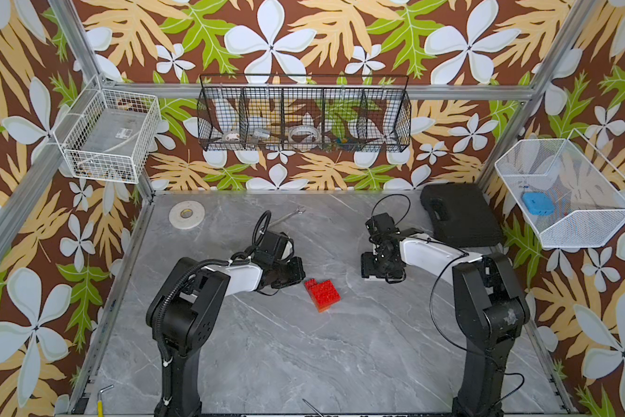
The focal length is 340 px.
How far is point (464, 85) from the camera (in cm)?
95.1
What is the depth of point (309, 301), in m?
0.959
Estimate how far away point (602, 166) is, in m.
0.742
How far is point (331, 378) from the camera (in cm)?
83.6
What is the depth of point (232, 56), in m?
0.890
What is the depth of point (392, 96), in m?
0.939
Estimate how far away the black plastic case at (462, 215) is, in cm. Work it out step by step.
Opposite edges: (429, 215), (495, 215)
True size ≈ 21.5 cm
Apparent size = 495 − 429 = 66 px
Depth = focal length × true size / apparent size = 340 × 21.5 / 66 = 110.8 cm
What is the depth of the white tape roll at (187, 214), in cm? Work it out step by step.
Opposite edges: (168, 214), (206, 214)
True size ≈ 12.7 cm
Apparent size = 206 − 168 = 38 px
Depth = focal length × true size / apparent size = 340 × 12.7 / 38 = 113.6 cm
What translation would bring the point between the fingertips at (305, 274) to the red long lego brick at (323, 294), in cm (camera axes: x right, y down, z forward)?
4.9, 4.6, -6.0
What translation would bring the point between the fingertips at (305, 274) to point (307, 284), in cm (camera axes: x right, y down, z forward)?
0.5, 2.4, -2.1
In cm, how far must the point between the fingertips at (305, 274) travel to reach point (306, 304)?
8.9
